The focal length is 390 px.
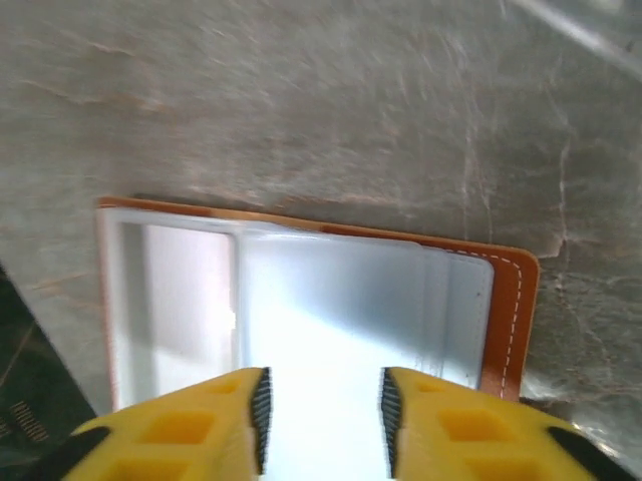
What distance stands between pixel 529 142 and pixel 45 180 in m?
0.207

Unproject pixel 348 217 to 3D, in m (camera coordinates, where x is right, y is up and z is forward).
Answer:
(0.007, 0.006, 0.116)

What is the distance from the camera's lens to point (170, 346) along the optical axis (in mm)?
150

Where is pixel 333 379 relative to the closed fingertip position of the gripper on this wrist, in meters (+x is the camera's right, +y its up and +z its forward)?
(0.002, -0.007, 0.023)

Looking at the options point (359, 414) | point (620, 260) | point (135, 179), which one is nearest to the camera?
point (620, 260)

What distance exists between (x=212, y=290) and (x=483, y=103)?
10.0 centimetres

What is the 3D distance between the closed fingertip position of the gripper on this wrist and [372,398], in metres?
0.026

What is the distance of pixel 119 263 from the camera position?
0.159m

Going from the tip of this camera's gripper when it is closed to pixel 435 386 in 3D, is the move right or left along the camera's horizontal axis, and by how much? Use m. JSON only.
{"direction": "right", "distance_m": 0.022}

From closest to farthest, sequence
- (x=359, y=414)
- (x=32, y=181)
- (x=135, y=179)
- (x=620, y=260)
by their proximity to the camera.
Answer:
(x=620, y=260), (x=359, y=414), (x=135, y=179), (x=32, y=181)

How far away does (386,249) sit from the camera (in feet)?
0.336

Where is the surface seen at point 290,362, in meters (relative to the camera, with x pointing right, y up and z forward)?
(-0.011, -0.039, 0.123)

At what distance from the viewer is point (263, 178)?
12.8 cm

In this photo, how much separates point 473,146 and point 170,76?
0.352 ft

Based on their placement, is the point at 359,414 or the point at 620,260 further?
the point at 359,414

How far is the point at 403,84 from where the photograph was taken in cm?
10.2

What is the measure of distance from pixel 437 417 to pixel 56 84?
198 millimetres

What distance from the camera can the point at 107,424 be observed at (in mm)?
65

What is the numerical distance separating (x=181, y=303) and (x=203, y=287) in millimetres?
14

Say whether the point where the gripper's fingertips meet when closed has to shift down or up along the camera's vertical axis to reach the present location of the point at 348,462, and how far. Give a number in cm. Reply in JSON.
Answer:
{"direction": "down", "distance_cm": 3.5}

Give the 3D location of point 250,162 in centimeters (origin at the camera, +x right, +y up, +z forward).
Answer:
(-2.5, 2.5, 12.9)

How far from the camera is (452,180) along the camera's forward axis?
10.1cm

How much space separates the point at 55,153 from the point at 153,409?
0.525 feet

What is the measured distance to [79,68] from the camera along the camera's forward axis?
161mm

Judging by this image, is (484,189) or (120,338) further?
(120,338)

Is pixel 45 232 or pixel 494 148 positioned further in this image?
pixel 45 232

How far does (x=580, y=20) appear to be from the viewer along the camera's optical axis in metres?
0.083
